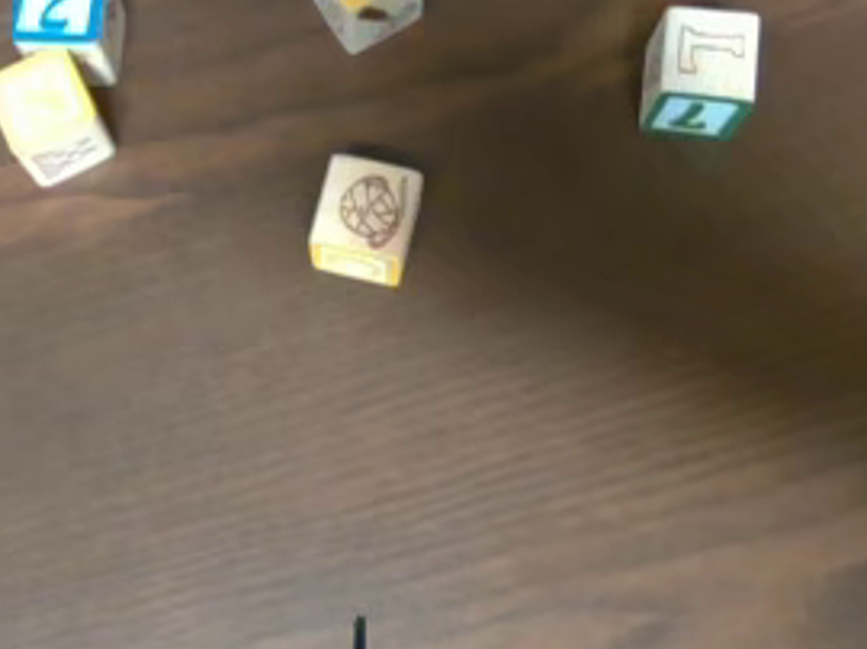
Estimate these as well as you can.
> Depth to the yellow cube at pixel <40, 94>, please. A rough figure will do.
34 centimetres
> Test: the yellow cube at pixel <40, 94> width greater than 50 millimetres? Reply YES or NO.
NO
